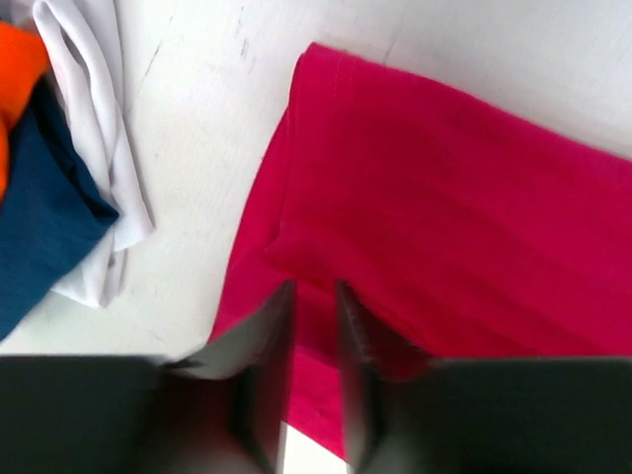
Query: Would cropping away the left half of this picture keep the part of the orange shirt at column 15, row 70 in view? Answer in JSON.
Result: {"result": "no"}
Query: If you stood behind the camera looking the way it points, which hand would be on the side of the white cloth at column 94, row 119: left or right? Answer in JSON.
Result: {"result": "left"}
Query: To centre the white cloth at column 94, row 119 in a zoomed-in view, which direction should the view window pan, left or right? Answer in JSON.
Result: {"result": "left"}
